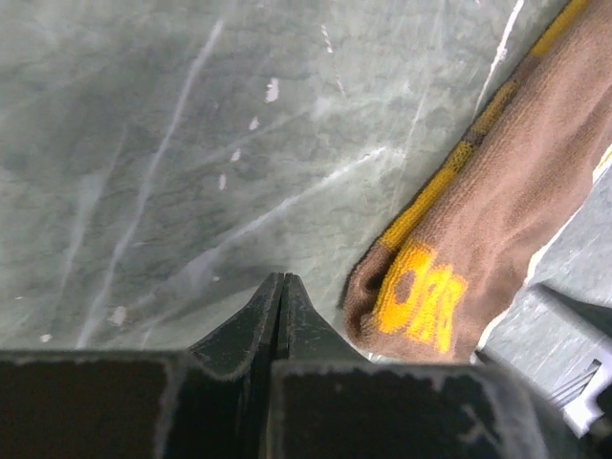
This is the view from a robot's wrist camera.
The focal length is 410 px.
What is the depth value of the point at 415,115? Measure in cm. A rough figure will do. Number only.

16

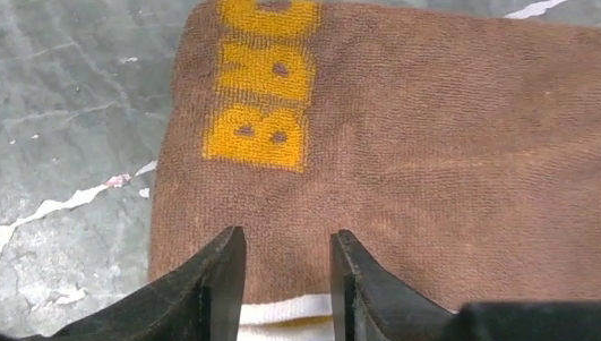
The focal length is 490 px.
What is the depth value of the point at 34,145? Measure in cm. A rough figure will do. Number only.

20

